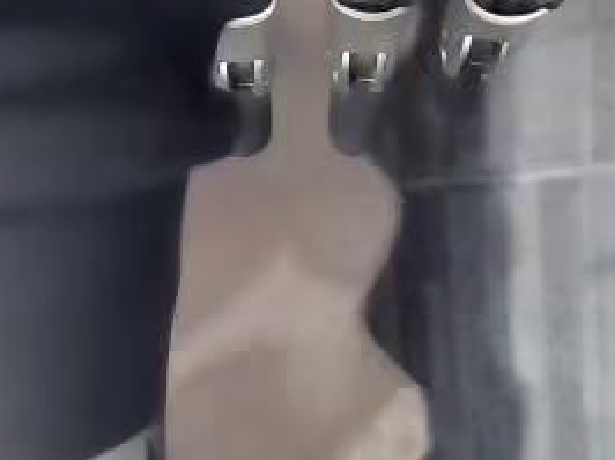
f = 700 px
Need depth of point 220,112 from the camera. The range from the camera to point 220,112 is 0.061 m.
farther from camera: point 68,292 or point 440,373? Comparing how far point 68,292 and point 440,373 are from the camera, the farther is point 440,373.
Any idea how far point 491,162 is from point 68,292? Going straight from point 491,162 to point 68,292 covers 0.570 m.
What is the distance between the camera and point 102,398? Point 102,398 is at a depth of 0.062 m.
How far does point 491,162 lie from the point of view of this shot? The depth of point 491,162 is 0.598 m.
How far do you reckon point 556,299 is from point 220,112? As the crow flies, point 556,299 to point 220,112 is 0.570 m.
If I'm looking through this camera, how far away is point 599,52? From where the picture was taken, point 599,52 is about 0.562 m away.
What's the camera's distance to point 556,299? In camera coordinates, point 556,299 has a depth of 0.586 m.
